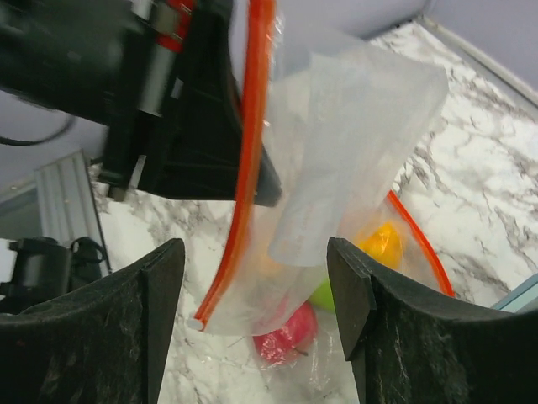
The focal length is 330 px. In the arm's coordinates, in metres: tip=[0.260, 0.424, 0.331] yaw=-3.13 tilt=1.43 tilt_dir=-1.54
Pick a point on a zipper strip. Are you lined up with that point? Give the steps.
Zipper strip: pixel (244, 168)
Where the gripper would land if lowered straight down: (289, 335)
Offset right in the picture ≈ -0.007 m
Offset up in the picture ≈ 0.043 m
Picture right, in the arm's axes = (cos(yaw), sin(yaw)) = (cos(-3.13), sin(-3.13)) = (-1.000, -0.012)
Picture up, in the arm's axes = (-sin(yaw), cos(yaw)) = (0.012, -1.000)
Move = offset right × picture right + offset up × picture up = -0.007 × (-1.000, -0.012) + 0.043 × (0.012, -1.000) = (0.008, -0.043) m
Target = tip + move = (0.260, 0.424) + (0.008, -0.043) = (0.268, 0.381) m
Distance to move = √(0.008² + (-0.043)²) = 0.044 m
Lined up (within 0.02 m)? 0.044 ≥ 0.02, so no
